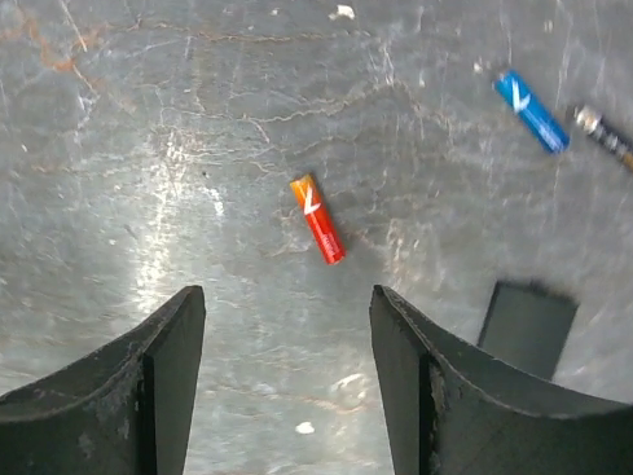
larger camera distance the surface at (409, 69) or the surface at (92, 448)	surface at (409, 69)
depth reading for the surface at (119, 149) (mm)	240
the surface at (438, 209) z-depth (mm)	240
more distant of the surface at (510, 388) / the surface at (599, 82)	surface at (599, 82)
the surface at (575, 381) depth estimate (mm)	252
